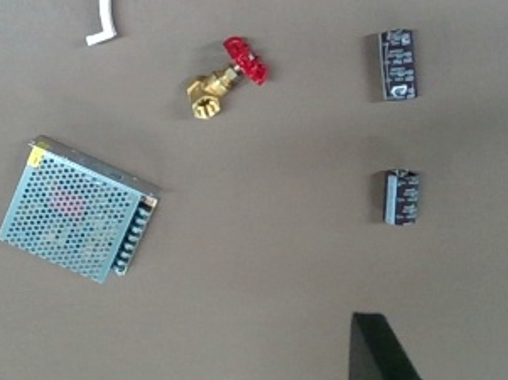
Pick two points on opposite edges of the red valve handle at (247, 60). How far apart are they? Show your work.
Real size ≈ 4.8 cm
Edges: (229, 39), (264, 80)
Size in pixels = sqrt((264 - 229)^2 + (80 - 39)^2) = 54 px
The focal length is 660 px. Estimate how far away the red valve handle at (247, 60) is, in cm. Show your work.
Distance from the camera = focal length * real size / size in pixels = 660 * 4.8 / 54 = 58.7 cm
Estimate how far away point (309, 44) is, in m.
0.61
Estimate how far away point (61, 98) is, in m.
0.63
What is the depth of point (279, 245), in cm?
64.3
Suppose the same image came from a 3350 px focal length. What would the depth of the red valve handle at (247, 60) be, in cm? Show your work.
Distance from the camera = focal length * real size / size in pixels = 3350 * 4.8 / 54 = 297.8 cm
